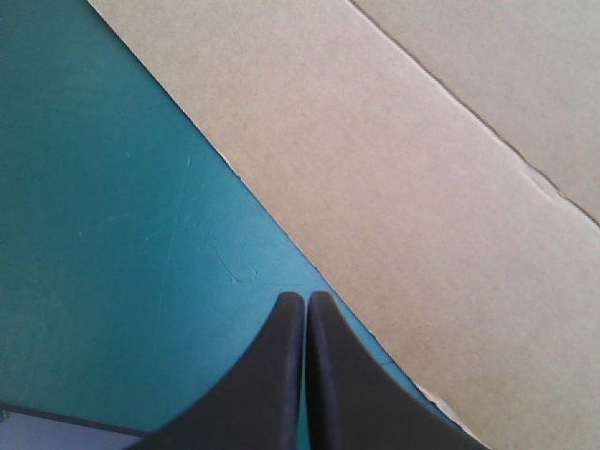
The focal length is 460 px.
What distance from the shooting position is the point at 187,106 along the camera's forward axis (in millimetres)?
242

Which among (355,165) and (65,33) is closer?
(355,165)

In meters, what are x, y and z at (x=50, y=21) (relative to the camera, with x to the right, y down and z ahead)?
(-0.139, -0.102, 0.261)

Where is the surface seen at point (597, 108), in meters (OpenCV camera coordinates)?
(0.144, -0.046, 0.226)

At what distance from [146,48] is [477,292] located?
0.209 m

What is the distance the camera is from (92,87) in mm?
248

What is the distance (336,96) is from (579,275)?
0.460ft

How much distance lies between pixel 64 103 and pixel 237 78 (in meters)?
0.092

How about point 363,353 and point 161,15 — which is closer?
point 363,353

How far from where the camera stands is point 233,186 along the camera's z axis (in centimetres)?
22.9

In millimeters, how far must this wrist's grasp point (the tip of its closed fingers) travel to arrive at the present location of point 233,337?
96

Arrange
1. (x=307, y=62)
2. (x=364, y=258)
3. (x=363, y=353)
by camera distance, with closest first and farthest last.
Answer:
(x=363, y=353)
(x=364, y=258)
(x=307, y=62)

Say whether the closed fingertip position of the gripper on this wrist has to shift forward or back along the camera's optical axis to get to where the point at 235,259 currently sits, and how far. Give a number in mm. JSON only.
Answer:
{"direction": "forward", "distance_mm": 96}

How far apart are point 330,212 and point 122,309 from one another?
0.107 m

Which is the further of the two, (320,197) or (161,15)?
(161,15)

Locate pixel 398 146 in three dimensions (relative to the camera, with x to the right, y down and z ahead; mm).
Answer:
(49, -28, 229)

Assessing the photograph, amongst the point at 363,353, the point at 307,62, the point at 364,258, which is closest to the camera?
the point at 363,353

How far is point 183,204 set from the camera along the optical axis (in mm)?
228

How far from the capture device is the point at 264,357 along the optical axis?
8.6 cm

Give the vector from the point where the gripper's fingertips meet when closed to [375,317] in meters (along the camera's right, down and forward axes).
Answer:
(0.033, 0.019, 0.085)

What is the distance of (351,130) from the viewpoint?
233mm

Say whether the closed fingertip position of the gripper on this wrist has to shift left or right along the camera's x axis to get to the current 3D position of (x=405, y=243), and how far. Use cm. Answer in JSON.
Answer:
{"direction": "right", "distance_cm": 4.8}

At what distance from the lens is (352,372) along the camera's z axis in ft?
0.267

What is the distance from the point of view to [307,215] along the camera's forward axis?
0.731 ft

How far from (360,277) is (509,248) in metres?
0.069

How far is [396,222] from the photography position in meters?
0.219

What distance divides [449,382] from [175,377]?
11.9 cm
